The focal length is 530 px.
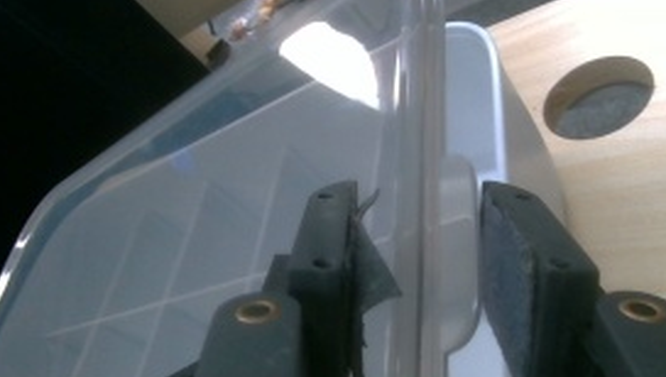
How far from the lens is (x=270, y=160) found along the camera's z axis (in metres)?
0.226

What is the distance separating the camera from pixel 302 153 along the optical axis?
21.6 cm

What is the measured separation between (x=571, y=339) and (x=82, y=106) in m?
1.583

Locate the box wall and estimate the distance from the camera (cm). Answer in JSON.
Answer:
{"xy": [500, 116], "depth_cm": 18.0}

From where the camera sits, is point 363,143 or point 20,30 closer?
point 363,143

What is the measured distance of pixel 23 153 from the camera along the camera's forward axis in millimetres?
1397

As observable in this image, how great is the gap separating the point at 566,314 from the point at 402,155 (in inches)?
1.75

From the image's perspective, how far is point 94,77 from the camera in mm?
1459

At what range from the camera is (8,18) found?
1.340 m

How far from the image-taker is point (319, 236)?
86 millimetres

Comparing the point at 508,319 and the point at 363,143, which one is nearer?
the point at 508,319

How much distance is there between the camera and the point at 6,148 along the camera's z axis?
1372mm

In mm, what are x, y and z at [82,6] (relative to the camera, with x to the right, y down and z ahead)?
(-625, -457, 1371)

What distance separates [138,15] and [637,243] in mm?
1451

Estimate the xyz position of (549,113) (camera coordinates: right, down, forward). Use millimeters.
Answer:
(110, -38, 262)

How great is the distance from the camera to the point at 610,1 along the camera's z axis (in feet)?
0.875

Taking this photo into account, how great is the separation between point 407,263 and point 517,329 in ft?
0.072
